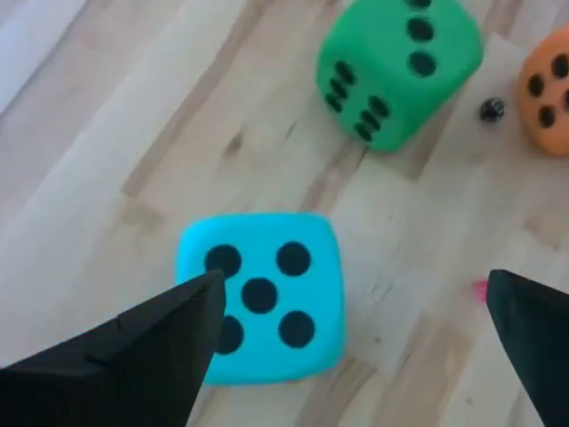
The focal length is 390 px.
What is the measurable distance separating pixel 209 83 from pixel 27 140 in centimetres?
12.6

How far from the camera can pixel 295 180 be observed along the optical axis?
27.5cm

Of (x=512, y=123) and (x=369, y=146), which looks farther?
(x=512, y=123)

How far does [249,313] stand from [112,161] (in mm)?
160

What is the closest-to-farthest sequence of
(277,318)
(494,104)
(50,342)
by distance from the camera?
(277,318)
(50,342)
(494,104)

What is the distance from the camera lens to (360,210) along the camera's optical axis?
0.894 feet

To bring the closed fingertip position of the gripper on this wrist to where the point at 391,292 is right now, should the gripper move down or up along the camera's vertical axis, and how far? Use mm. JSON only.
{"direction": "down", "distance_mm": 35}

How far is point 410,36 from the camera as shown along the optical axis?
0.693ft

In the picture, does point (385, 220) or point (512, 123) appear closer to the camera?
point (385, 220)

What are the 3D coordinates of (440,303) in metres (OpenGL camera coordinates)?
(0.110, -0.063, -0.261)

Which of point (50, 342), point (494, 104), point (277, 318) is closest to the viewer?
point (277, 318)

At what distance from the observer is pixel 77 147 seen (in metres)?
0.274

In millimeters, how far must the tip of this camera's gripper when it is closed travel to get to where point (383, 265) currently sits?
165

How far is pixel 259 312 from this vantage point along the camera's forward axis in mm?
178

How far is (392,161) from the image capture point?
28.1 cm

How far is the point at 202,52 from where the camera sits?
0.292 meters

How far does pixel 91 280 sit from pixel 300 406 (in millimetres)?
155

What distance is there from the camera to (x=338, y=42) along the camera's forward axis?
0.220 metres

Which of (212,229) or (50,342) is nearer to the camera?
(212,229)

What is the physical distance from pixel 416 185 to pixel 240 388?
0.186m

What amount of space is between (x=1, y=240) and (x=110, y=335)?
23.9 cm

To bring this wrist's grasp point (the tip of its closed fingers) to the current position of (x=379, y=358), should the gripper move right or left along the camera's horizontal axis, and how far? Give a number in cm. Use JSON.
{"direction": "right", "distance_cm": 4.3}

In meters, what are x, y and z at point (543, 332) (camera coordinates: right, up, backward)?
(0.057, -0.026, -0.078)

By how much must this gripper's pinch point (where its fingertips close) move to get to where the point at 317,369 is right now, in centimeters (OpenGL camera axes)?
(-0.6, -5.3, -7.0)

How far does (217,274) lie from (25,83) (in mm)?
260

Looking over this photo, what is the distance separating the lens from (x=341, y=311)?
182mm

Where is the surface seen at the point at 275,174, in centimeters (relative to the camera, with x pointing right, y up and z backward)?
(-0.6, 2.7, -27.6)
